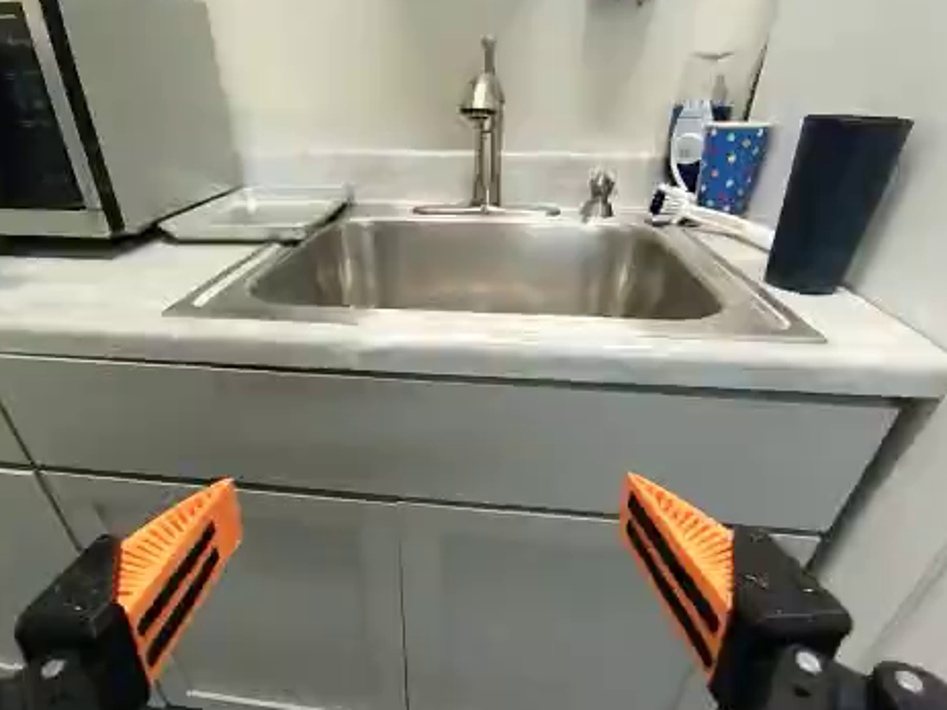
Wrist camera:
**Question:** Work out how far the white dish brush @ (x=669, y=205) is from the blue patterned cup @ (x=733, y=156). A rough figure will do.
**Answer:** 10 cm

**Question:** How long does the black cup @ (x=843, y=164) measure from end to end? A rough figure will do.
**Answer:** 17 cm

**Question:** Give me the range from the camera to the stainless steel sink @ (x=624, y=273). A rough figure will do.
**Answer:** 80 cm

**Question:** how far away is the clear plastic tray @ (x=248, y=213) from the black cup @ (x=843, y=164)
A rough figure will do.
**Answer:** 79 cm

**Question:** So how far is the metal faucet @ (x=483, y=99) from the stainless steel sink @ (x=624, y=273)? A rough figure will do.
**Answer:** 37 cm

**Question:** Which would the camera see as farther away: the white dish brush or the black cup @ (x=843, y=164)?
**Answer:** the white dish brush

